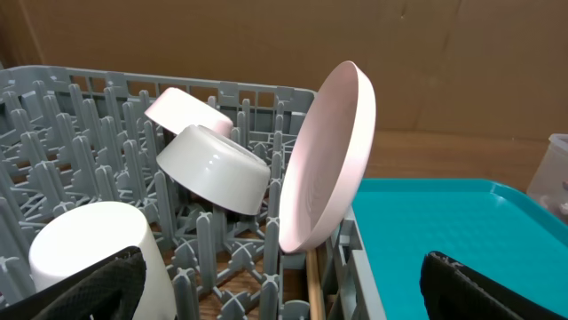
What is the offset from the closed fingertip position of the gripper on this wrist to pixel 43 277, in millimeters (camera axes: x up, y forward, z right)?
(-23, 43, -115)

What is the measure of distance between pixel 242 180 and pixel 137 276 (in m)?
0.171

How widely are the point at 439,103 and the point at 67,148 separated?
666mm

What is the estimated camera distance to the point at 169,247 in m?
0.296

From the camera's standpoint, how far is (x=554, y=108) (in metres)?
0.627

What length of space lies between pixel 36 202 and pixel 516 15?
2.601 ft

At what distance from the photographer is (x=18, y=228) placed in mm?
229

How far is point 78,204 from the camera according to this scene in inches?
12.57

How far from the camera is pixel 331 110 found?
30.8cm

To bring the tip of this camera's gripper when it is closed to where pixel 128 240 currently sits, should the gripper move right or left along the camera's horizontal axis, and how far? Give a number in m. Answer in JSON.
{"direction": "left", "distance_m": 0.086}

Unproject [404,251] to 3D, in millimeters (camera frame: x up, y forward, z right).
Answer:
(-102, 326, 135)

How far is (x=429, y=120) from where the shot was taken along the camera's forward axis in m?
0.631

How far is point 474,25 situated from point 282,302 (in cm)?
58.3

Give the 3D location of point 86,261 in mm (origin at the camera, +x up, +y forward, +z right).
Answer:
(-51, 144, -100)

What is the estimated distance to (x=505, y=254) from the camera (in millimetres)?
334

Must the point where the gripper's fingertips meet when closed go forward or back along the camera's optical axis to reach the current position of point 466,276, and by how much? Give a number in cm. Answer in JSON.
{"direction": "back", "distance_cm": 2.0}

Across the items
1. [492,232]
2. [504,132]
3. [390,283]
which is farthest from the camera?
[504,132]

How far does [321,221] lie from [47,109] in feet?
1.628

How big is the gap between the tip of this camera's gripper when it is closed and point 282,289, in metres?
0.173

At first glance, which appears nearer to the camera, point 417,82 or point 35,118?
point 35,118

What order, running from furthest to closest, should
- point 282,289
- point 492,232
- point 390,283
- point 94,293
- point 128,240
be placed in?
point 492,232 → point 390,283 → point 282,289 → point 128,240 → point 94,293

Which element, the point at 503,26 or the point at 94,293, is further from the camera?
the point at 503,26

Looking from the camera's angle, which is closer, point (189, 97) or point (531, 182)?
point (189, 97)

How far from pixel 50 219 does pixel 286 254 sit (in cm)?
25.7

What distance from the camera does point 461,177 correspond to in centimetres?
48.2

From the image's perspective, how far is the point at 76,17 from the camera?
506mm

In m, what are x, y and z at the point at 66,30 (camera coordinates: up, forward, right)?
(0.236, 0.517, -0.397)
